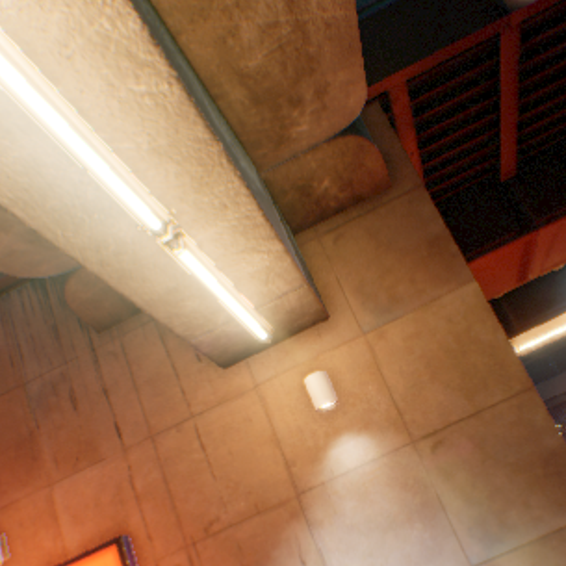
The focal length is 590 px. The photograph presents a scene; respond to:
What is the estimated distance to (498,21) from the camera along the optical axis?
8738mm

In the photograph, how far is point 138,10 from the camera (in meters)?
3.79

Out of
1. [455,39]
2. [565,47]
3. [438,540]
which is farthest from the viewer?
[565,47]

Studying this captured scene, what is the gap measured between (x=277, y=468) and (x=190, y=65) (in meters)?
4.25

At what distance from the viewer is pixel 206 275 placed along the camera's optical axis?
18.6 ft

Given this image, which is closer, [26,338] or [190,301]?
[190,301]

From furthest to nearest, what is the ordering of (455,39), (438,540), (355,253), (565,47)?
(565,47) → (455,39) → (355,253) → (438,540)

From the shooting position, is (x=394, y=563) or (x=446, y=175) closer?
(x=394, y=563)

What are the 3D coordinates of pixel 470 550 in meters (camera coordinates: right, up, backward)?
(2.03, -2.88, -5.81)

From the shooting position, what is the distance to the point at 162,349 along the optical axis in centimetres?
809

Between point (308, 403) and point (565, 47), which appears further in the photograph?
point (565, 47)

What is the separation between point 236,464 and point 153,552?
1457 millimetres

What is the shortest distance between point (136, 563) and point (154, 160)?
485 cm

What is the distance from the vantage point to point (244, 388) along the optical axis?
7.48 metres

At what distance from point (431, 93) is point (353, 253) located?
3.43 m

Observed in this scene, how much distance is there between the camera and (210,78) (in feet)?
18.2

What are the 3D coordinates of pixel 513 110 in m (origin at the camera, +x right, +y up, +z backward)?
(3.84, 2.74, -10.15)

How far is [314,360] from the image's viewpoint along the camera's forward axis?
7.34m

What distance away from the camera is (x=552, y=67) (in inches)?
397

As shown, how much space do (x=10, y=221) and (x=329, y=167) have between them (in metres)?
3.55

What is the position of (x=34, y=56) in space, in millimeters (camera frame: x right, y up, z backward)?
(-1316, 1166, -3751)

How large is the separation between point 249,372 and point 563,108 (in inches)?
302

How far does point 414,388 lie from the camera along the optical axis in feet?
22.3
